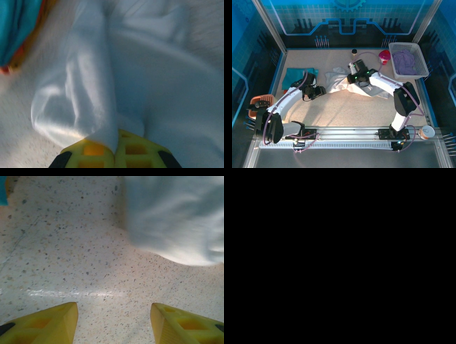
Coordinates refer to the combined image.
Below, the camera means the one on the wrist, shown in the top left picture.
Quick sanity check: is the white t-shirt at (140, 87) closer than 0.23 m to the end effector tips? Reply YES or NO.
YES
